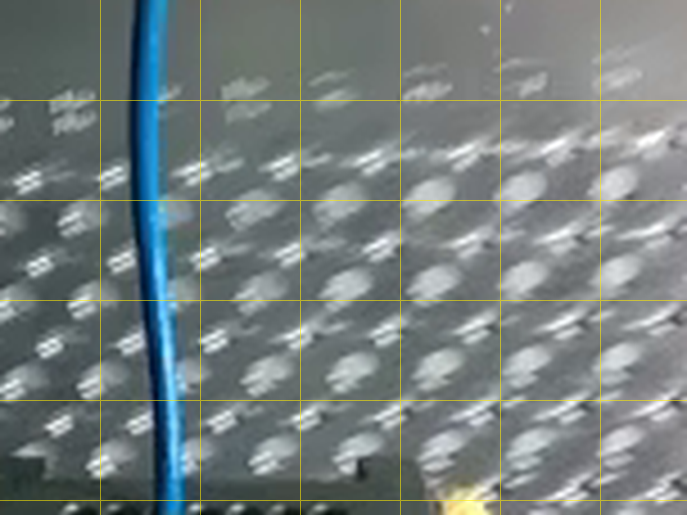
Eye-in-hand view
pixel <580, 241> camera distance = 31.2cm
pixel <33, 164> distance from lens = 31.2cm
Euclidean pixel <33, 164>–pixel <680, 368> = 15.4cm
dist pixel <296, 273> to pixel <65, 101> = 6.6cm
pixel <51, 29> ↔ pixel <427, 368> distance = 11.5cm
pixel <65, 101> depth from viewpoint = 30.9cm
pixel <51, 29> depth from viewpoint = 30.6cm
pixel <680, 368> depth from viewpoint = 31.6cm
